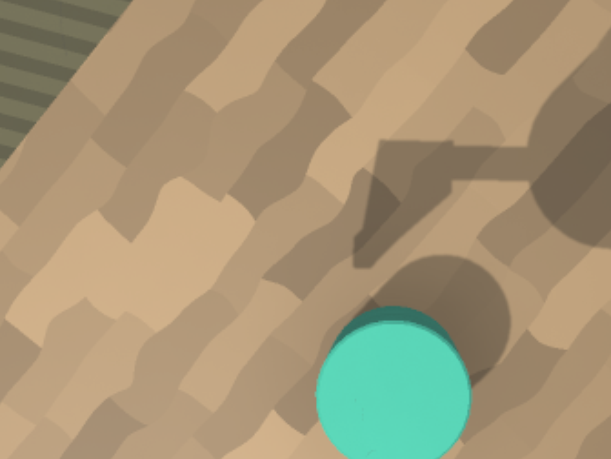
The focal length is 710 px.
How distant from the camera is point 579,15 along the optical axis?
265mm

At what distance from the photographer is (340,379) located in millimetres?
235

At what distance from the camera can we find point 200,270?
0.283 m

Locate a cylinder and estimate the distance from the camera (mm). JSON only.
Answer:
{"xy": [393, 390], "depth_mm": 233}

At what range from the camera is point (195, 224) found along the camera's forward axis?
283mm

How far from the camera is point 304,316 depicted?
279mm
